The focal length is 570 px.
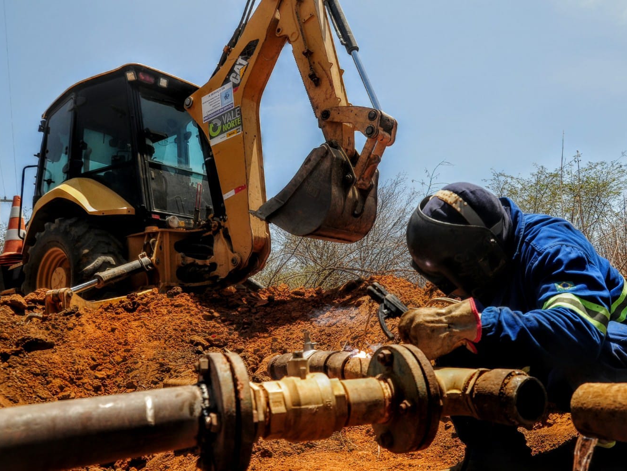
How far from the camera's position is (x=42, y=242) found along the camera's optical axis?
22.5 feet

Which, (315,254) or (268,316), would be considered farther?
(315,254)

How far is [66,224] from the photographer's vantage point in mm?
6547

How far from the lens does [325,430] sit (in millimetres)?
1629

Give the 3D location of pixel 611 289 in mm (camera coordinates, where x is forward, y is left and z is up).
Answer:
(2377, -1263, -230)

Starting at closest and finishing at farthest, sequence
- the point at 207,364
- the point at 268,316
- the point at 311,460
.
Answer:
the point at 207,364 → the point at 311,460 → the point at 268,316

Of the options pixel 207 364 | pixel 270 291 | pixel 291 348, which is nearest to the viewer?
pixel 207 364

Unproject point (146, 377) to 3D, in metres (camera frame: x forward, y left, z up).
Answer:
(4.70, 1.38, -1.17)

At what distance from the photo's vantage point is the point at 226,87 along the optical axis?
641 centimetres

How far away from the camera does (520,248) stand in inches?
96.3

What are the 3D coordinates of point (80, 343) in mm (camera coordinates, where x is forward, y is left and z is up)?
(4952, 2017, -936)

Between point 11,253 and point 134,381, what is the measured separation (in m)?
4.77

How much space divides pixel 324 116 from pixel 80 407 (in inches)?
180

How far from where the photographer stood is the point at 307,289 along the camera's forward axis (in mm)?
7155

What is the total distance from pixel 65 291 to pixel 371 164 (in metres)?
3.19

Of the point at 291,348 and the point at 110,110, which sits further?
the point at 110,110

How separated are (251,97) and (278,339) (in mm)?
2765

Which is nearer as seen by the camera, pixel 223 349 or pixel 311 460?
pixel 311 460

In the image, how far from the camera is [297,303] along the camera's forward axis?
20.5 ft

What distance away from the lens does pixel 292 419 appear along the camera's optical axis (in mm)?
1557

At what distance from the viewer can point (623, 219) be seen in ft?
23.2

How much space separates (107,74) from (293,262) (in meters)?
5.82

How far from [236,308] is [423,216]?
414cm
